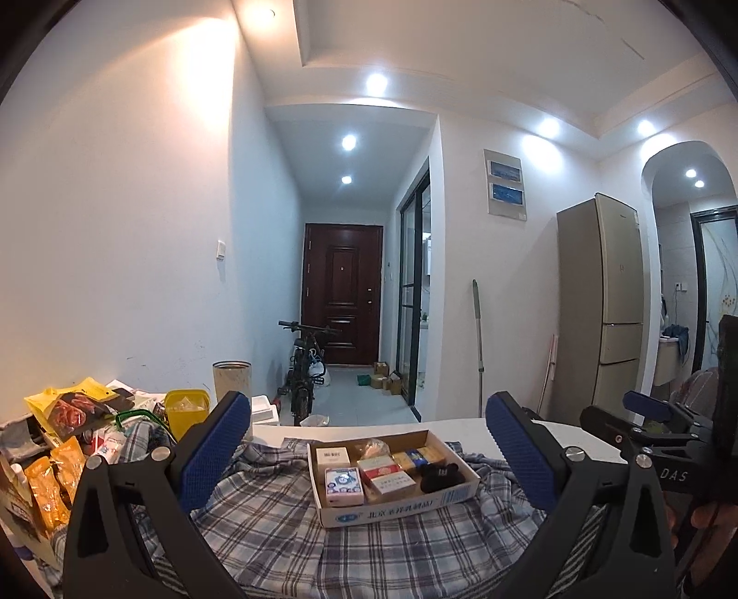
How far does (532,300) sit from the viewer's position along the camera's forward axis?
5.705 ft

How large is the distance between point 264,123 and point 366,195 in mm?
2169

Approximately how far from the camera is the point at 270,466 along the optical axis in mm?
425

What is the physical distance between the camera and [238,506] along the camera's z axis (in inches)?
12.21

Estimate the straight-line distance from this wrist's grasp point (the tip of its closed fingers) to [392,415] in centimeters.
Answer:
258.1

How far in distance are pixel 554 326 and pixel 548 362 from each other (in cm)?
27.3

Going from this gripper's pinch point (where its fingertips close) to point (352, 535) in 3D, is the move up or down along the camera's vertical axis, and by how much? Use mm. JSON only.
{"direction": "down", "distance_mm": 259}

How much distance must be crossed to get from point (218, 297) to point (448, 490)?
4.632ft

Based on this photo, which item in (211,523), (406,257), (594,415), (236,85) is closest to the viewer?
(594,415)

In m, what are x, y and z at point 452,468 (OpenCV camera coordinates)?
(0.133, 0.251, 0.388)

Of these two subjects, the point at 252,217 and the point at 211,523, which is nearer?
the point at 211,523

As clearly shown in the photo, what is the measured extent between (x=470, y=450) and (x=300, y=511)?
37.3cm

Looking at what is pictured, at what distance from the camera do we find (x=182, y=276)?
971mm

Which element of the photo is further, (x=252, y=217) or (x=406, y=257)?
(x=406, y=257)

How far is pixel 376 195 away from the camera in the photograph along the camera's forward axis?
3.675 m

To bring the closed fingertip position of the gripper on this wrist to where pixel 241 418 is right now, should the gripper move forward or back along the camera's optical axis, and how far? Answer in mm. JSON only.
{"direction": "back", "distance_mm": 30}

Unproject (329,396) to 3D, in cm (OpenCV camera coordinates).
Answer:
(-43.4, 94.5, 302.0)

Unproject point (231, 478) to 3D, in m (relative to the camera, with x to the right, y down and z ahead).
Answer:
(-0.222, 0.270, 0.360)

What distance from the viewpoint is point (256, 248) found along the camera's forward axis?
1948 mm

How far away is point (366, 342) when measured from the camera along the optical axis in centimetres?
442.5

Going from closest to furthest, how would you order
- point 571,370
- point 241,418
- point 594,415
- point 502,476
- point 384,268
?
1. point 241,418
2. point 594,415
3. point 502,476
4. point 571,370
5. point 384,268

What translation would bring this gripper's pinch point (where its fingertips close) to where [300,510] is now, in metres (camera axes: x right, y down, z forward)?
(-0.099, 0.255, 0.198)

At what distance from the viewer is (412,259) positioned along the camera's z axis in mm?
2903

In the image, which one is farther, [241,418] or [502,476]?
[502,476]

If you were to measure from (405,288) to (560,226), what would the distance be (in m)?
1.832

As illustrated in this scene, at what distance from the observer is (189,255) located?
1.008 m

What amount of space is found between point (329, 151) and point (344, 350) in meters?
2.916
